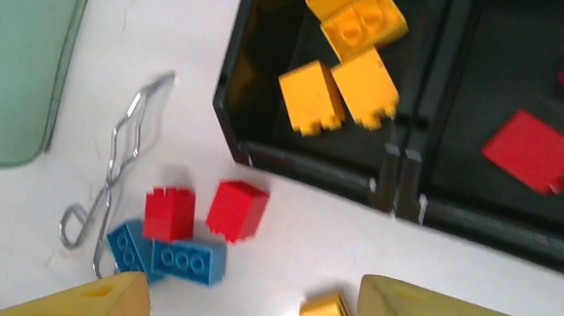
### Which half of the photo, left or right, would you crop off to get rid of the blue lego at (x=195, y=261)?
left

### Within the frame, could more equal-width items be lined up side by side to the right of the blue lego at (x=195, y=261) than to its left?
yes

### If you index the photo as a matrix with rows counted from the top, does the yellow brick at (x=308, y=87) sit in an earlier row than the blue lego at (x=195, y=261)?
yes

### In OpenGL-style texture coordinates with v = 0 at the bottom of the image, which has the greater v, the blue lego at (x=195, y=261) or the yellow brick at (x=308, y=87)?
the yellow brick

